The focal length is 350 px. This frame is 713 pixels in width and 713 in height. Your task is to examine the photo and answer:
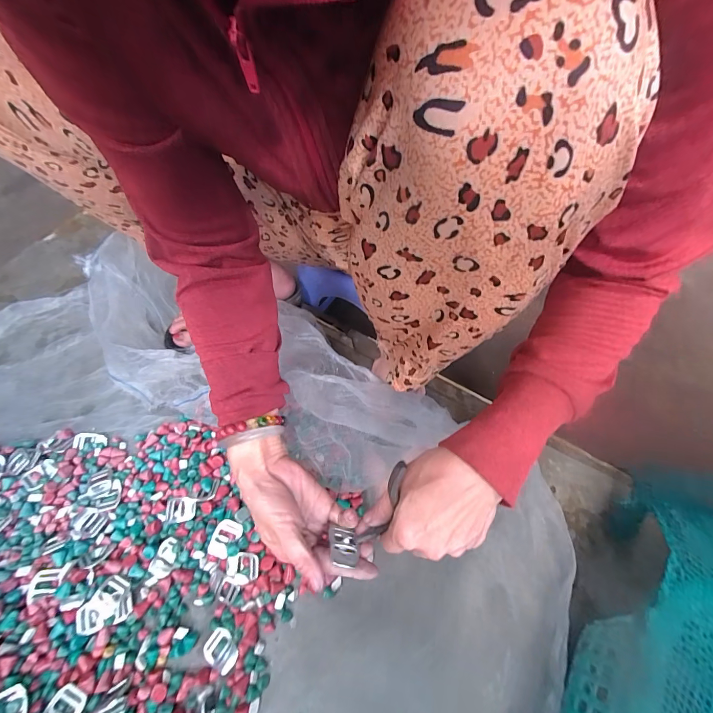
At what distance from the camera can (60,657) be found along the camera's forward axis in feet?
1.183

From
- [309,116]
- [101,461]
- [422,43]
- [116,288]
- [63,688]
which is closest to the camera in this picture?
[422,43]

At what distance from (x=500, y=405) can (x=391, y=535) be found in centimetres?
13.0

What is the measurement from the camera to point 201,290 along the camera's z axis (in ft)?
1.056

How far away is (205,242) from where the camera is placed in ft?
1.003

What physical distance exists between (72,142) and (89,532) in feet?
1.409

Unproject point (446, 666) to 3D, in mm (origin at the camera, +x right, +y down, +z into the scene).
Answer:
(91, 311, 350)

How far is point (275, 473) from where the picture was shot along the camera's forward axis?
32.7cm

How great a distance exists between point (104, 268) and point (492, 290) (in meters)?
0.686

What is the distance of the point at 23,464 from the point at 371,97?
61.5 cm

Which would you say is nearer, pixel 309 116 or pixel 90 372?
pixel 309 116

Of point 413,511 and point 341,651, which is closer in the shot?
point 413,511

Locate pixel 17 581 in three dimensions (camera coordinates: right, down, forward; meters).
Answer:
(-0.377, 0.250, 0.388)

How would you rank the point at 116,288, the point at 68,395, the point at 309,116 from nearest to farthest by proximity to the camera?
1. the point at 309,116
2. the point at 68,395
3. the point at 116,288

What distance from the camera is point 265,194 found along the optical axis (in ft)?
1.351

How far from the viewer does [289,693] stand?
351mm

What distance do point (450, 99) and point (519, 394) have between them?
196 mm

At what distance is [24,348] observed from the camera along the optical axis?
604 mm

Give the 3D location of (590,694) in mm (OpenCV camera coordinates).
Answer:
(190, 274, 283)

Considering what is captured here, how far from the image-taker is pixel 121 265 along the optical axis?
2.019ft

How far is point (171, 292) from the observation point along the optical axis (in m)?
0.613

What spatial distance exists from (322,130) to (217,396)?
23.7 centimetres

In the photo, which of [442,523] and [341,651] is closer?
[442,523]
